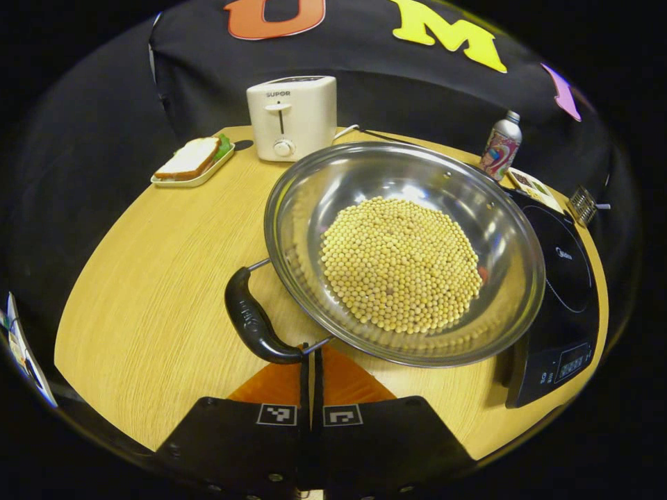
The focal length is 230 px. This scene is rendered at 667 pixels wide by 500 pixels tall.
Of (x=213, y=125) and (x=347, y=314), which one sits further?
(x=213, y=125)

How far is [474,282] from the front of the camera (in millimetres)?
200

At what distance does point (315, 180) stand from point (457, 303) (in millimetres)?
203

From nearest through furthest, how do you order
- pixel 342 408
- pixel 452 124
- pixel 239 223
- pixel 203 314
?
pixel 342 408
pixel 203 314
pixel 239 223
pixel 452 124

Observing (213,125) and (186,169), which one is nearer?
(186,169)

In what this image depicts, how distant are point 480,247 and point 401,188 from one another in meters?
0.130

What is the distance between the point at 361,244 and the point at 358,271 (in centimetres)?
3.5

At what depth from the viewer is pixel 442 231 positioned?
241 mm

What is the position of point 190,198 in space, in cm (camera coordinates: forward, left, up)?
(28.1, 21.8, 9.2)

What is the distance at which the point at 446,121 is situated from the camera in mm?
481

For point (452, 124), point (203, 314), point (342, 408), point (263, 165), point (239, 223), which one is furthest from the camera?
point (452, 124)

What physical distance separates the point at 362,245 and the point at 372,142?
144mm

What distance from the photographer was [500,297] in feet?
0.559

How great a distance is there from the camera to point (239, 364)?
0.151 metres

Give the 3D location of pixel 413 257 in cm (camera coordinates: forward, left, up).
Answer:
(21.9, -8.2, -0.8)

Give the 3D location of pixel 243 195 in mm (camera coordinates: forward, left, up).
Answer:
(285, 125, 88)

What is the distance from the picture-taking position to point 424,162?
0.798ft

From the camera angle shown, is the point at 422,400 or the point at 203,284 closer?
the point at 422,400

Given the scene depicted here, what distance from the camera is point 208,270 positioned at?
8.13 inches

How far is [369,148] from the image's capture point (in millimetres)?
237

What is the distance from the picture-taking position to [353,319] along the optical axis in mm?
176

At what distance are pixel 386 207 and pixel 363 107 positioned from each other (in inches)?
17.55

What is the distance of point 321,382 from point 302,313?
94 mm
